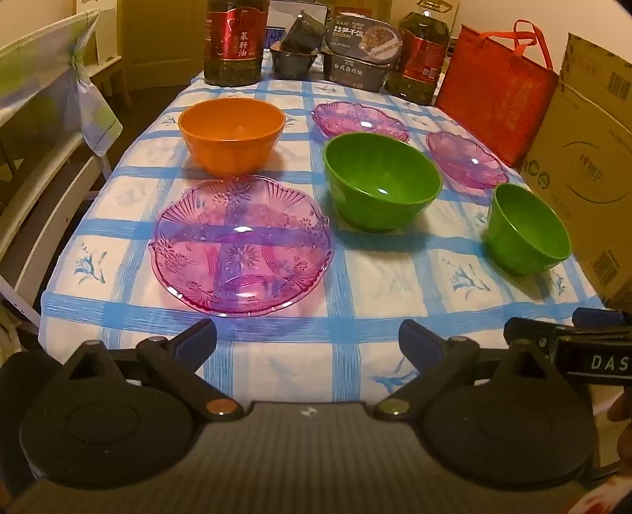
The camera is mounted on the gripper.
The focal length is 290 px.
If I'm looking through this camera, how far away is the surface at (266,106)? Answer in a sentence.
The camera is 0.404 metres from the surface at (266,106).
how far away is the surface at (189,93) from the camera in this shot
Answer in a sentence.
The surface at (189,93) sits about 0.594 metres away.
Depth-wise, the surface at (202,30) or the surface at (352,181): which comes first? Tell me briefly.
the surface at (352,181)
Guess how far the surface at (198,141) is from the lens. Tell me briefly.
Roughly 0.320 metres.
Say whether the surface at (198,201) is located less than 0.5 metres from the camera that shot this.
yes
